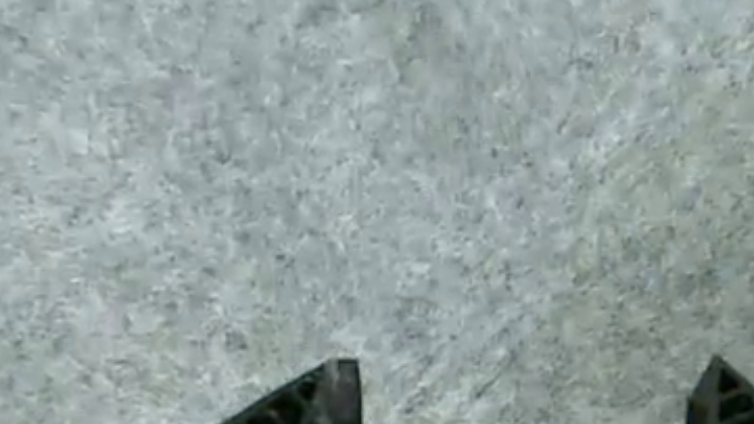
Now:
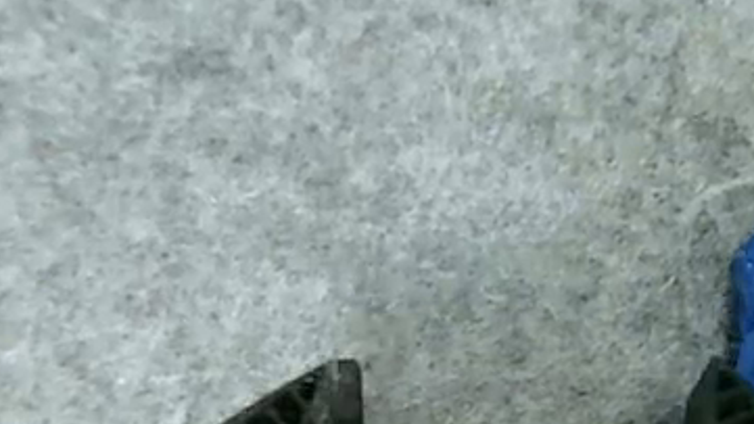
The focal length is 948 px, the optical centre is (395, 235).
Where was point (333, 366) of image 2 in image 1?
on the gripper
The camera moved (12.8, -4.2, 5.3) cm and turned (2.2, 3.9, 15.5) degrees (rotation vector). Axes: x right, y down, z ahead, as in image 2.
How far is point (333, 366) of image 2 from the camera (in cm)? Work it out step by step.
Same point in image 1: it moves with the camera, so can't triangulate
Estimated depth ≈ 12.9 cm
